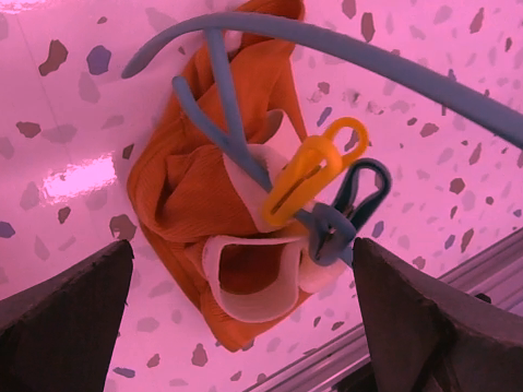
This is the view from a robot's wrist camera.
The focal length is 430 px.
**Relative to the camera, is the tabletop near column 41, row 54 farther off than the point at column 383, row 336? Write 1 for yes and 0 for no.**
1

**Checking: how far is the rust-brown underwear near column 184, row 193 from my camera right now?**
8.8 inches

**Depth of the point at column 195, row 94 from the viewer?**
10.0 inches

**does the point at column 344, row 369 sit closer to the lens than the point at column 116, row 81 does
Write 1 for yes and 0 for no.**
0

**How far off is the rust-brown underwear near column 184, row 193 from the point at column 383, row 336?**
5.3 inches

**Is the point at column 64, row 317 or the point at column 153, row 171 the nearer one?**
the point at column 64, row 317

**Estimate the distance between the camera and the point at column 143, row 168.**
9.0 inches

